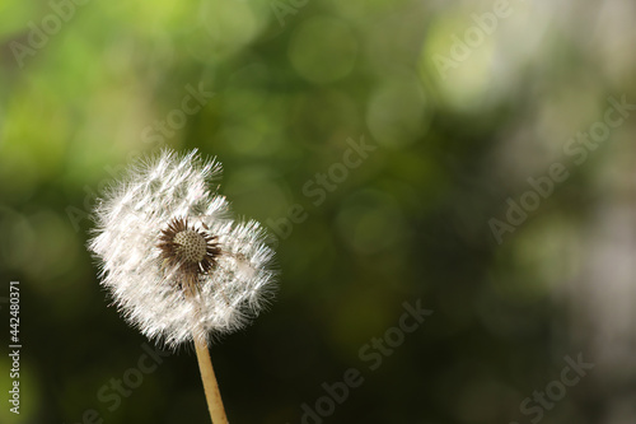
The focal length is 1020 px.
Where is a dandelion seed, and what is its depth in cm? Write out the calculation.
Location: (181, 255)
Opposite edges: (138, 163), (224, 415)
Size in the image = sqrt((224 - 138)**2 + (415 - 163)**2) = 266 px
Real size ~ 6.3 cm
Distance = focal length * real size / size in the image = 1020 * 6.3 / 266 = 24.2 cm
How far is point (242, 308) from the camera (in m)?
0.253
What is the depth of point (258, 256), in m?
0.250
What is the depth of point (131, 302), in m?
0.240
